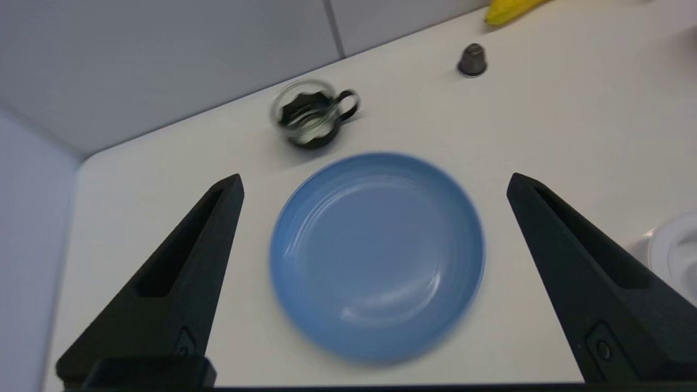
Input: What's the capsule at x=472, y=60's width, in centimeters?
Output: Best guess: 3.5 centimeters.
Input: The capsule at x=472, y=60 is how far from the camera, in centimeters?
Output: Maybe 40.8 centimeters.
